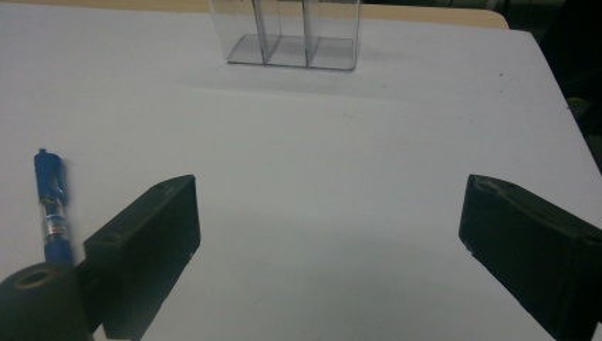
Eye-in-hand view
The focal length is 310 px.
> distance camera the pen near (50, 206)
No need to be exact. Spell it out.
Nineteen centimetres
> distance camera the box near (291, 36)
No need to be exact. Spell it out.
Twenty-seven centimetres
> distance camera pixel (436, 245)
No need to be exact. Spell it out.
Seventeen centimetres
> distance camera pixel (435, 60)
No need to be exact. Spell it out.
Twenty-eight centimetres
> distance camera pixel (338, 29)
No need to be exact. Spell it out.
Twenty-five centimetres
